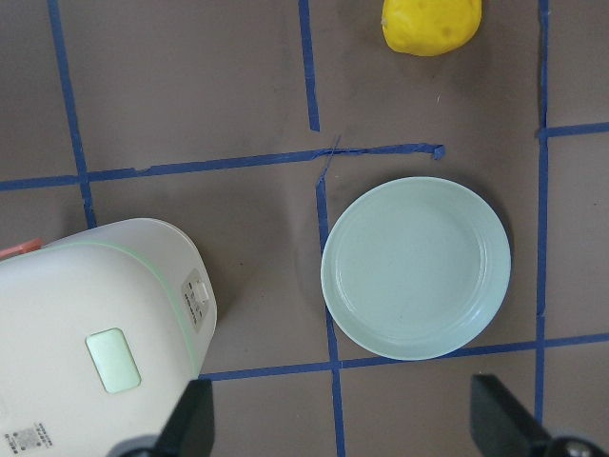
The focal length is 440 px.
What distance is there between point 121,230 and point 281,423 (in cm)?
29.7

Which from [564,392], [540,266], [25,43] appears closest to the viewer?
[25,43]

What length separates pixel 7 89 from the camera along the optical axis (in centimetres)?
43.8

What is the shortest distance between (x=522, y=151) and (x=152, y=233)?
0.380 m

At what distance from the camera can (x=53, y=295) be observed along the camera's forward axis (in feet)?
0.956

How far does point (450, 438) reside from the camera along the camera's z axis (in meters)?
0.528

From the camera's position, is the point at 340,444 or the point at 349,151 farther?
the point at 340,444

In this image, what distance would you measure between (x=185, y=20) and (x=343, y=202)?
240 millimetres

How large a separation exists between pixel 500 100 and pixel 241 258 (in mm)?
319

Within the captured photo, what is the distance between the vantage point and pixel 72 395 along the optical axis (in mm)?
303

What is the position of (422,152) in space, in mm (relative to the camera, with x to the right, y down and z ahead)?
(117, -76, 461)

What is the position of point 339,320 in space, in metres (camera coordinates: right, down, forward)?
(0.031, 0.101, 0.470)

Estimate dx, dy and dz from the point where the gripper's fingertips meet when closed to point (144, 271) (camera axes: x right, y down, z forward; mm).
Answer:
(-130, -27, 155)

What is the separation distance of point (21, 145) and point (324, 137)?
312 millimetres

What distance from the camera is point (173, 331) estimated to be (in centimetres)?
31.8

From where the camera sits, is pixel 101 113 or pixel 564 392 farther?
pixel 564 392

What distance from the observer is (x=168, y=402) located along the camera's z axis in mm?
314

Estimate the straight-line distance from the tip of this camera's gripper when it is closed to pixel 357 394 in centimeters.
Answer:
38.2

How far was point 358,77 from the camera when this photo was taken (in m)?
0.445

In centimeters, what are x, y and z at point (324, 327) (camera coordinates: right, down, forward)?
(1.7, 11.4, 49.6)

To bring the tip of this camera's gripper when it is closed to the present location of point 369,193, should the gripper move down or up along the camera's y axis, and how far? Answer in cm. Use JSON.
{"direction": "up", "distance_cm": 9.2}

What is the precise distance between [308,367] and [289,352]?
0.029m

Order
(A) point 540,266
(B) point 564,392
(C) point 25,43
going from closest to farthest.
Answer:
(C) point 25,43, (A) point 540,266, (B) point 564,392

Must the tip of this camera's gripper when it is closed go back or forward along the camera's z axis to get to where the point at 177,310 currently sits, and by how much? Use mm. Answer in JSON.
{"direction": "forward", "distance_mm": 171}

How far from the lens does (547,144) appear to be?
46.3cm

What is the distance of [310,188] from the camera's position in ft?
1.528

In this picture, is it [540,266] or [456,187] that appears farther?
[540,266]
